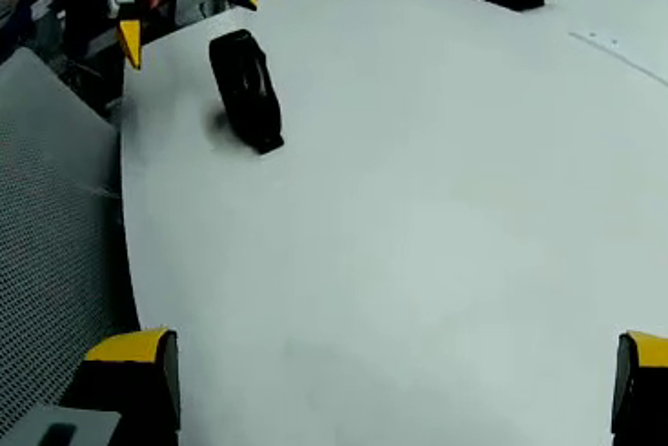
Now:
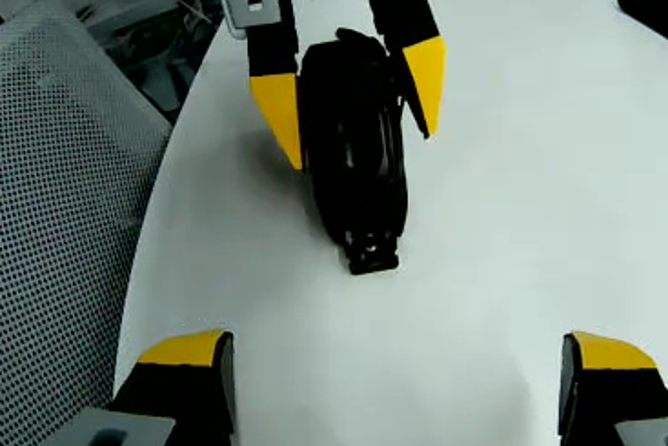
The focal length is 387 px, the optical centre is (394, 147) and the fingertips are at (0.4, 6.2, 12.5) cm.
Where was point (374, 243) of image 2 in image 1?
[268, 137]
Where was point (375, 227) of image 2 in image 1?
[266, 129]
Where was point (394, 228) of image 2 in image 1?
[276, 124]
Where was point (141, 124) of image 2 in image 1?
[94, 128]
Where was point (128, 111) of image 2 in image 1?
[84, 120]
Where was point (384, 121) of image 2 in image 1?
[259, 63]
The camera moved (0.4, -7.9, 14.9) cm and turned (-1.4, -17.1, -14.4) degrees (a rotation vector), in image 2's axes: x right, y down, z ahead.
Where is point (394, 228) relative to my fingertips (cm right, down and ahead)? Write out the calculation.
Same point in image 1: (276, 124)
Lens distortion: small
Without the rotation = (276, 124) rotated by (1.4, 17.1, 14.4) degrees = (404, 102)
Disparity in y = 102 − 228 = -126 px
Pixels from centre = 102 − 147 = -45 px
Depth = (focal length × move down − pixels from centre × move ahead) / disparity = (387 × (-7.9) − (-45) × 14.9) / (-126) = (-3057.3 − (-670.5)) / (-126) = -2386.8 / (-126) = 18.9 cm
Right of the camera = (x − centre x) × depth / focal length = (394 − 394) × 18.9 / 387 = 0.0 cm
Down from the camera = (y − centre y) × depth / focal length = (228 − 147) × 18.9 / 387 = 4.0 cm
From the fingertips = (right, down, depth) − fingertips = (0.0, 4.0, 18.9) − (0.4, 6.2, 12.5) = (-0.4, -2.2, 6.4) cm
Between the fingers? no
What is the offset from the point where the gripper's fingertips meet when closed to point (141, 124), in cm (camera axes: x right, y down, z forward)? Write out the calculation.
Same point in image 1: (94, 128)
Lens distortion: too large to triangulate
Estimated depth ≈ 26.6 cm
Right of the camera ≈ -20.7 cm
Down from the camera ≈ -1.8 cm
From the fingertips = (right, down, depth) − fingertips = (-20.7, -1.8, 26.6) − (0.4, 6.2, 12.5) = (-21.1, -8.0, 14.1) cm
Between the fingers? no
